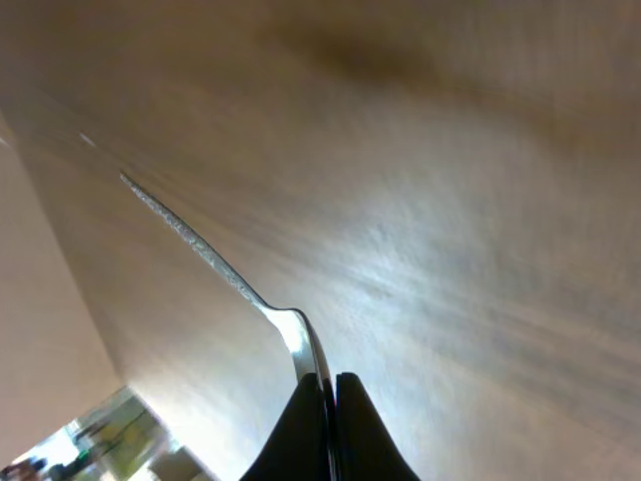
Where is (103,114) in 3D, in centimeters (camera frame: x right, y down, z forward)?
(-13.3, -7.8, 27.0)

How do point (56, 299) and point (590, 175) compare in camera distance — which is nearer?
point (590, 175)

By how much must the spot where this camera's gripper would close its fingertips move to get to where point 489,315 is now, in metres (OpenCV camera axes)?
(0.049, -0.011, 0.035)

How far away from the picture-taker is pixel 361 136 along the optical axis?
0.443 ft

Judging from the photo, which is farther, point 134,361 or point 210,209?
point 134,361

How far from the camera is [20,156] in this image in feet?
1.597

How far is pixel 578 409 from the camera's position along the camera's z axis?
0.123 meters

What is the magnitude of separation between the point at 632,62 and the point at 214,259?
21.4cm

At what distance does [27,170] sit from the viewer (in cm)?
49.6

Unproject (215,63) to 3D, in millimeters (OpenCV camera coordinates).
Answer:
(-41, -69, 170)

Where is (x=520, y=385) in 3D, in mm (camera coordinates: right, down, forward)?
(63, 46, 134)

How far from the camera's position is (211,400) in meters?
0.385

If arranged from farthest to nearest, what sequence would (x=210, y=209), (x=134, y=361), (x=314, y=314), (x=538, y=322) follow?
(x=134, y=361) > (x=210, y=209) > (x=314, y=314) > (x=538, y=322)

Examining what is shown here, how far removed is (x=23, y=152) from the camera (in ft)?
1.544

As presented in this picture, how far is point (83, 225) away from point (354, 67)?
1.259ft

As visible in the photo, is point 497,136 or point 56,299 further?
point 56,299

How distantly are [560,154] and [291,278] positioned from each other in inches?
5.11

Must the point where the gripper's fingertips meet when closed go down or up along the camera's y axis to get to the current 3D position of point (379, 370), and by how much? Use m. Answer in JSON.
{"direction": "down", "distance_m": 0.022}

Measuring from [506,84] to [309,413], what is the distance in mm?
83

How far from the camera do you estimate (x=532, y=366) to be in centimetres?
12.8

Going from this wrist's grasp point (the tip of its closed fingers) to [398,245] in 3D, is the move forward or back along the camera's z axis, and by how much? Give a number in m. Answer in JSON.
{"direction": "forward", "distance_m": 0.049}

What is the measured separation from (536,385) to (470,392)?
2.7 centimetres

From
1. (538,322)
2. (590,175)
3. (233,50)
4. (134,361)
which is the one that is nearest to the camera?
(590,175)

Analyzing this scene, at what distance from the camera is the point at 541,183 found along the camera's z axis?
0.335 feet

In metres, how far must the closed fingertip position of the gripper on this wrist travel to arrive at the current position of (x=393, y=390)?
0.098

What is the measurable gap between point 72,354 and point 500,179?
0.647m

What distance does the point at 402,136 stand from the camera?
0.124m
